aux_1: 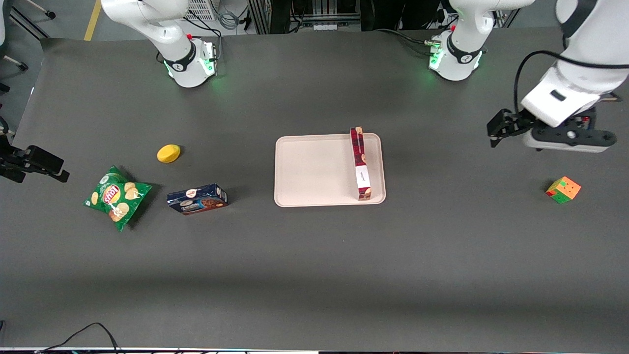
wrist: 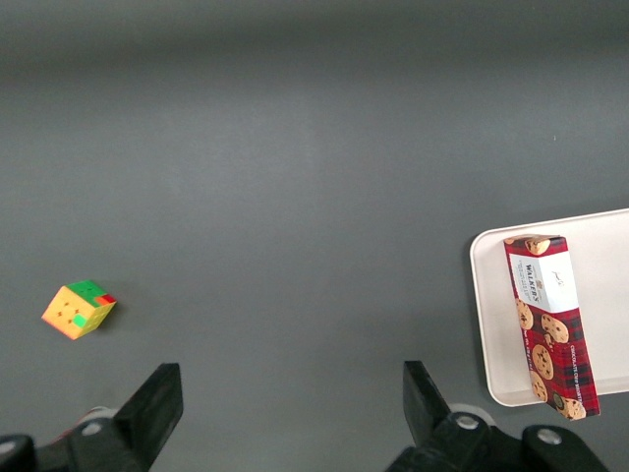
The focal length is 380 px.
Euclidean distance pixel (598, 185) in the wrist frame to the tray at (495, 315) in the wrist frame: 0.239 m
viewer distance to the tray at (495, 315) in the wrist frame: 0.564 m
